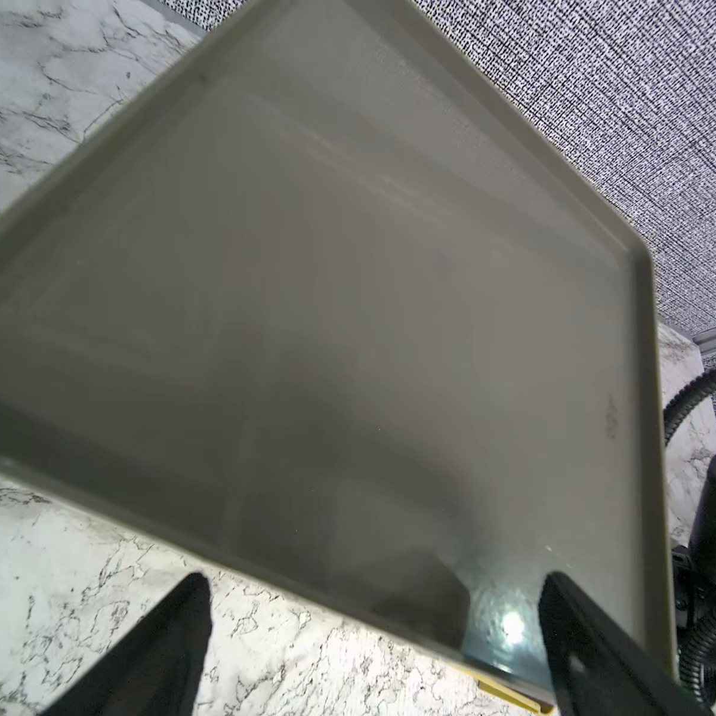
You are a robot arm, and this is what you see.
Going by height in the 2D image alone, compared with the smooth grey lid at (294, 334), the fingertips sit lower.
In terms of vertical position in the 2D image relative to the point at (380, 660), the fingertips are further up.
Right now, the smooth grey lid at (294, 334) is 6 cm from the gripper tips.
